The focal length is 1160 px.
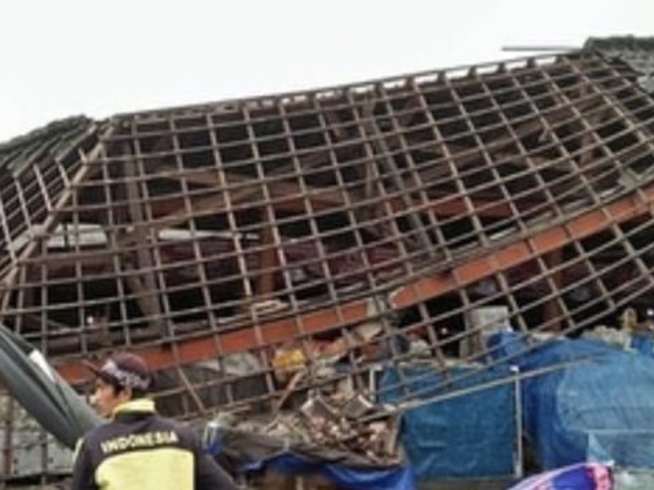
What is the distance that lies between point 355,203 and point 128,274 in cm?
286

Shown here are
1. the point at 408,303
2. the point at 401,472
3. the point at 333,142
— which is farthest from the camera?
the point at 333,142

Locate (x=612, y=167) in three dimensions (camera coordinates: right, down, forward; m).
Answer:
(3.38, -0.92, 14.25)

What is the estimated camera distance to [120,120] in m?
14.8

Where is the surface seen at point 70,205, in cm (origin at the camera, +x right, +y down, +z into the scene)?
(-284, -44, 1275)

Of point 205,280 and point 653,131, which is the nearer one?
point 205,280

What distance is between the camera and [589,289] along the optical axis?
13.7m

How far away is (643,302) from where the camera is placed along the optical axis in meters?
16.5

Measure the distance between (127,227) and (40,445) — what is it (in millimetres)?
2948

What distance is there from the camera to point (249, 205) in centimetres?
1312

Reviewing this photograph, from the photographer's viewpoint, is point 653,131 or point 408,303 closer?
point 408,303

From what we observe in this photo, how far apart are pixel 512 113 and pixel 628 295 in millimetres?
3787

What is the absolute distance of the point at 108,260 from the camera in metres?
12.4

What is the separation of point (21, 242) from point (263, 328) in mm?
2803

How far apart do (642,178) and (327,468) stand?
19.2 ft

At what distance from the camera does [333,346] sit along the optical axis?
11827 millimetres

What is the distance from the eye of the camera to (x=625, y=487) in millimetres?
10418

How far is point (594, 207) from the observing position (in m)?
13.4

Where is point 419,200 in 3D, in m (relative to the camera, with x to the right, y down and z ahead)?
(1.06, -0.52, 13.65)

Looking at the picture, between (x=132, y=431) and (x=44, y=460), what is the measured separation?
21.7 ft

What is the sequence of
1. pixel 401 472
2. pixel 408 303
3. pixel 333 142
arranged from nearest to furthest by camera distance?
pixel 401 472 → pixel 408 303 → pixel 333 142

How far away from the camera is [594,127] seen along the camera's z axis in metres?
15.0

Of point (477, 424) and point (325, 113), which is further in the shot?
point (325, 113)
